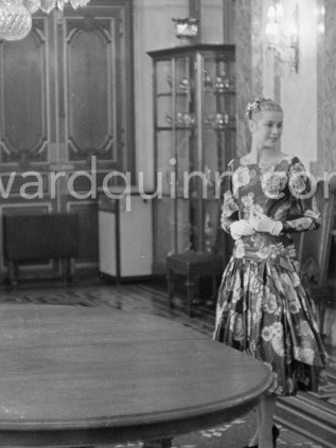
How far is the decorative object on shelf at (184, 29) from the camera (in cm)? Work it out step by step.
Edge pixels: (173, 29), (199, 29)
Real span ≈ 22.2 cm
Span in the image = 199 - 173 = 26 px
Focal length ≈ 1210 px
Depth = focal length × real span / span in the image = 1210 × 22.2 / 26 = 1033.2 cm
